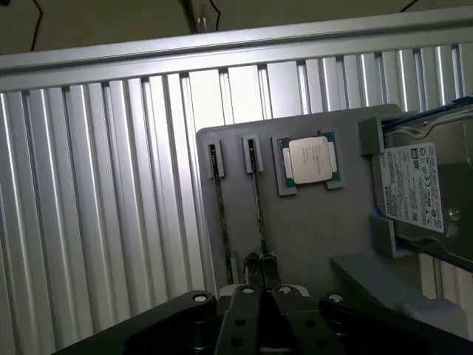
The distance between the lens and the ram is 27.1 centimetres.
Between the hard drive and the table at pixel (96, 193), the object deeper in the scene is the table.
The processor measures 5.1 centimetres across.
By my estimate, the grey tray is 28.9 centimetres from the camera.
